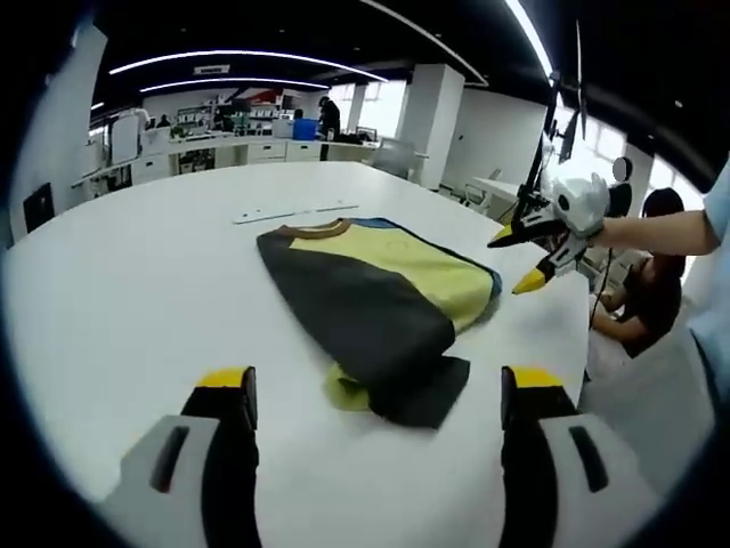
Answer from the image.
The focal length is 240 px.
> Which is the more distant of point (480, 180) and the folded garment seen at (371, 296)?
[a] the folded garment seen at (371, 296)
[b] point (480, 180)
[b] point (480, 180)
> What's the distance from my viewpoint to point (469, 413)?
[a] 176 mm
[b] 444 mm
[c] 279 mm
[a] 176 mm
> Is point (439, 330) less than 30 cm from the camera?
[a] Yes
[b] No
[a] Yes
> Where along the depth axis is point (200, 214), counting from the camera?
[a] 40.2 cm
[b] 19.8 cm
[a] 40.2 cm
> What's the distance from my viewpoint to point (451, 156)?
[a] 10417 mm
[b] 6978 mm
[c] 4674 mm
[c] 4674 mm
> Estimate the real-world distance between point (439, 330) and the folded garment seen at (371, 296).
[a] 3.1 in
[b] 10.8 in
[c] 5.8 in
[a] 3.1 in
